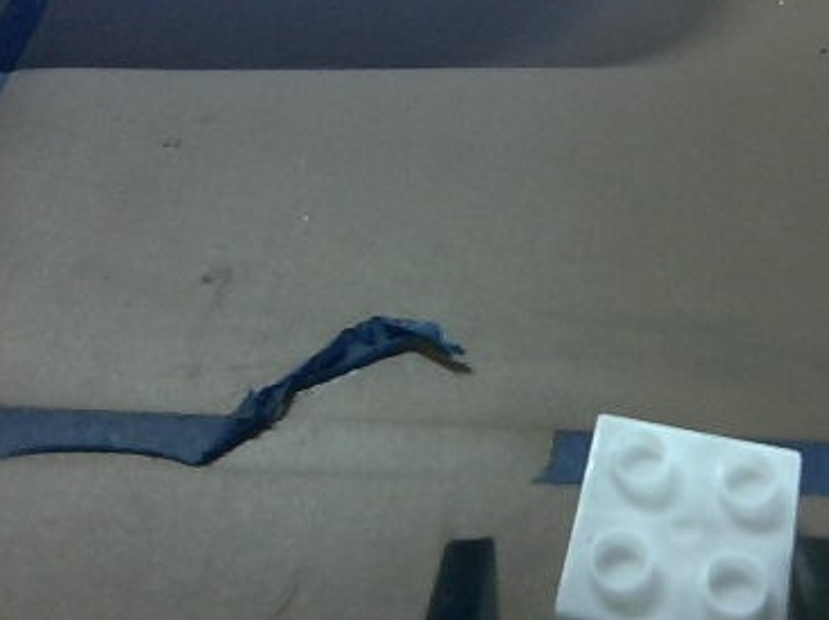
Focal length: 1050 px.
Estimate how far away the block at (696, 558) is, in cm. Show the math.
Physical size: about 3.0 cm
Edges: (572, 532), (787, 577)
Apparent size = sqrt((787 - 572)^2 + (577 - 532)^2) = 220 px
Distance = focal length * physical size / apparent size = 1050 * 3.0 / 220 = 14.3 cm
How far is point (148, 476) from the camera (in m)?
0.181
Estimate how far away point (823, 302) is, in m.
0.203
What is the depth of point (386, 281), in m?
0.207
